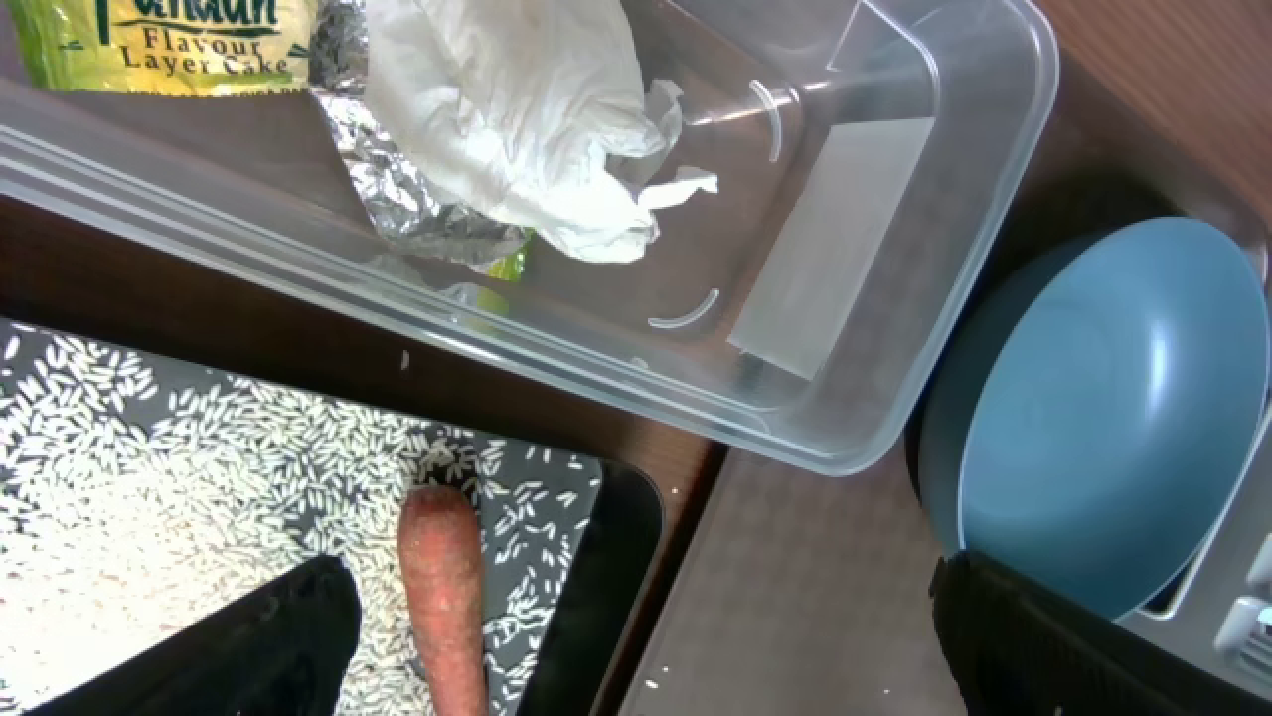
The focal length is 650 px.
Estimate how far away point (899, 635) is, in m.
0.341
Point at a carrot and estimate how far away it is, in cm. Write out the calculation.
Position in the image: (440, 530)
Edges: (408, 603), (480, 600)
Apparent span = sqrt((480 - 408)**2 + (603 - 600)**2) = 72 px
True span ~ 2.4 cm
Depth = focal length * true span / apparent span = 650 * 2.4 / 72 = 21.7 cm
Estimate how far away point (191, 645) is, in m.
0.066
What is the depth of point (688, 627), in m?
0.290
